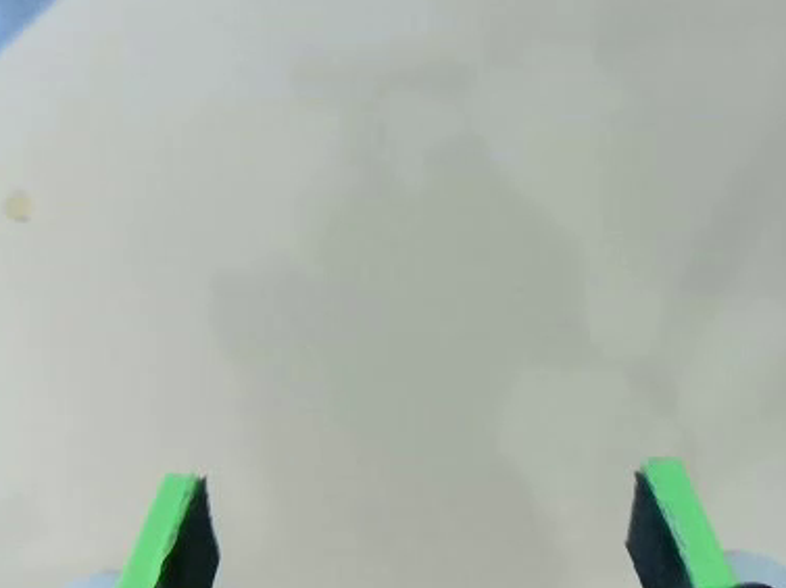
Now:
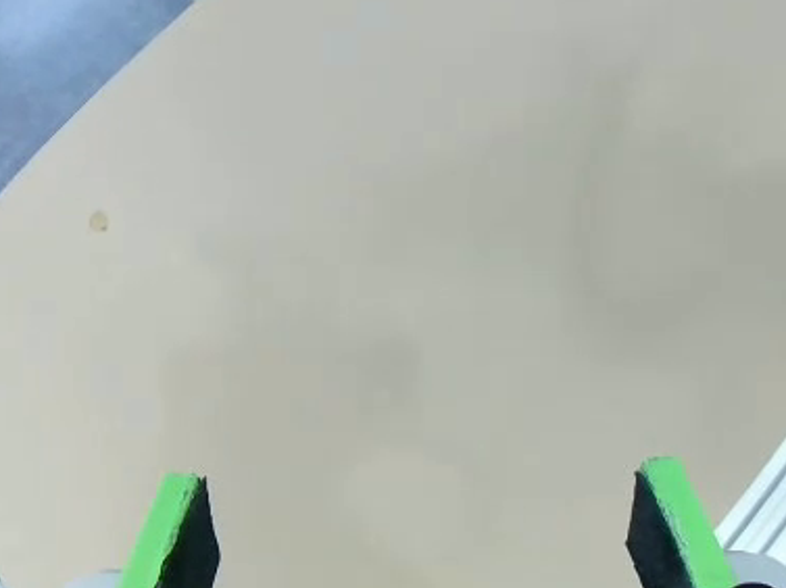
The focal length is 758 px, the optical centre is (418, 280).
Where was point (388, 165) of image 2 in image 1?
[452, 200]
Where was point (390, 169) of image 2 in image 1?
[454, 208]
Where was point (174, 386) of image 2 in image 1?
[85, 483]
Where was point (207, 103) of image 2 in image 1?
[190, 43]
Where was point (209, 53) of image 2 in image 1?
out of view
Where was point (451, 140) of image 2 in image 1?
[563, 175]
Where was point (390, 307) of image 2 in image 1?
[413, 445]
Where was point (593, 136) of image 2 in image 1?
out of view
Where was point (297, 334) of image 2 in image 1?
[263, 454]
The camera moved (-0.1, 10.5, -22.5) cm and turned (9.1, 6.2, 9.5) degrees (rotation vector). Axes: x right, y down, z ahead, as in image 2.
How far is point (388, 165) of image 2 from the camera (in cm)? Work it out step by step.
Match in image 1: (452, 200)
Lens distortion: small
With the camera's turn undone = (452, 200) rotated by (-9.1, -6.2, -9.5) degrees = (366, 323)
Disparity in y = 323 − 165 = 158 px
Pixels from centre = 323 − 280 = 43 px
Depth = (focal length × move down − pixels from centre × move ahead) / disparity = (758 × 10.5 − 43 × (-22.5)) / 158 = (7959 − (-967.5)) / 158 = 8926.5 / 158 = 56.5 cm
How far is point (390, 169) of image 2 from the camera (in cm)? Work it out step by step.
Match in image 1: (454, 208)
Lens distortion: small
With the camera's turn undone = (454, 208) rotated by (-9.1, -6.2, -9.5) degrees = (370, 330)
Disparity in y = 330 − 169 = 161 px
Pixels from centre = 330 − 280 = 50 px
Depth = (focal length × move down − pixels from centre × move ahead) / disparity = (758 × 10.5 − 50 × (-22.5)) / 161 = (7959 − (-1125)) / 161 = 9084 / 161 = 56.4 cm
